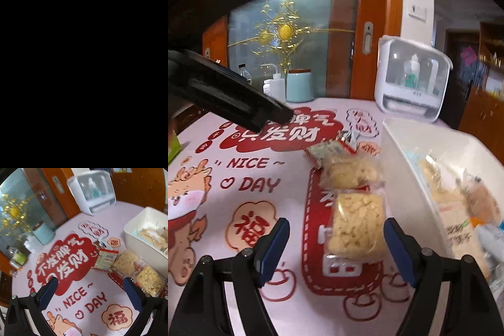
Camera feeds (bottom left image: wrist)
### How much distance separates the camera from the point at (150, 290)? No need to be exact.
approx. 13 centimetres

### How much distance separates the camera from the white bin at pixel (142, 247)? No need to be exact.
approx. 18 centimetres

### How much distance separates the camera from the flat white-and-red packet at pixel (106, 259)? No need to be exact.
approx. 25 centimetres

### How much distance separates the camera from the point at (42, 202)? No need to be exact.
approx. 43 centimetres

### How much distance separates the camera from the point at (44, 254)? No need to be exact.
approx. 43 centimetres

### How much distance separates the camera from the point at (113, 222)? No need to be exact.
approx. 38 centimetres

